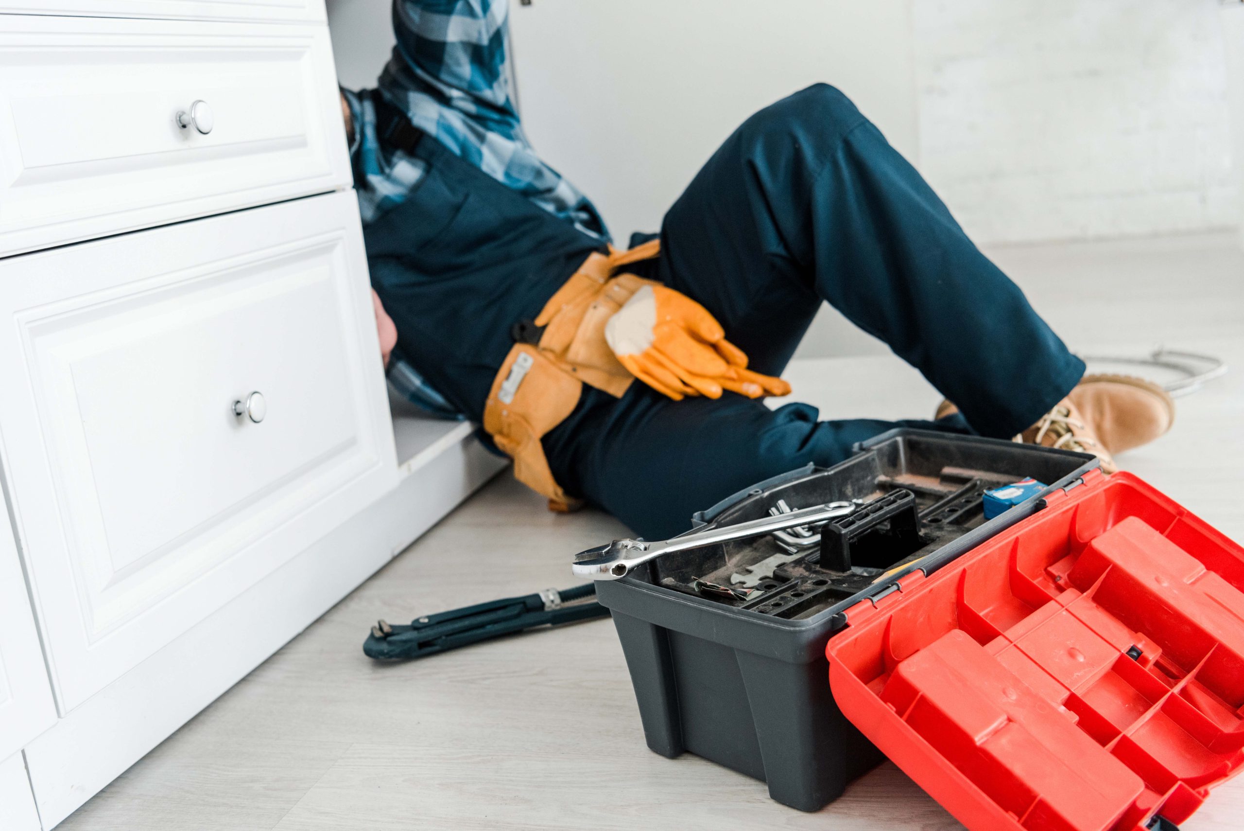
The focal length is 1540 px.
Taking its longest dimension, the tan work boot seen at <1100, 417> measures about 1 foot.
